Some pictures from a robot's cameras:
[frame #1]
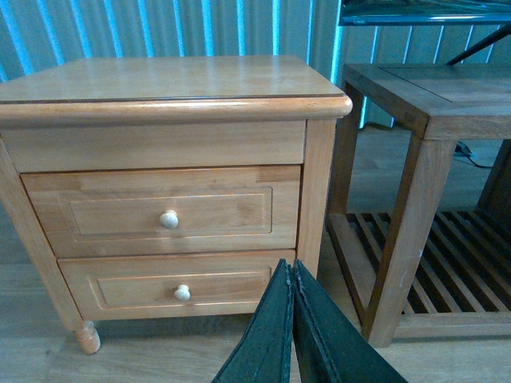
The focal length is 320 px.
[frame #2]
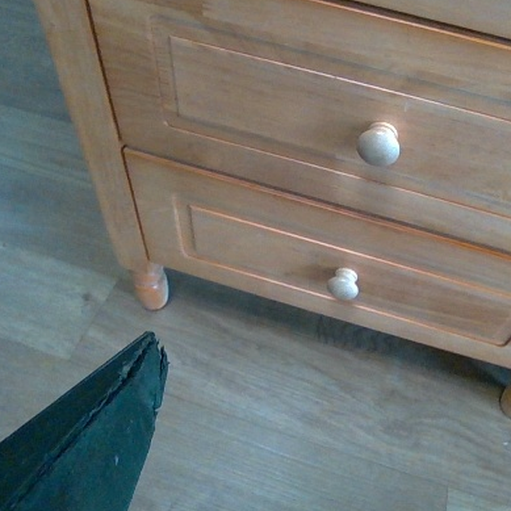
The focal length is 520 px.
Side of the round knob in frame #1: left.
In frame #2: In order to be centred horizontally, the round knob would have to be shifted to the left.
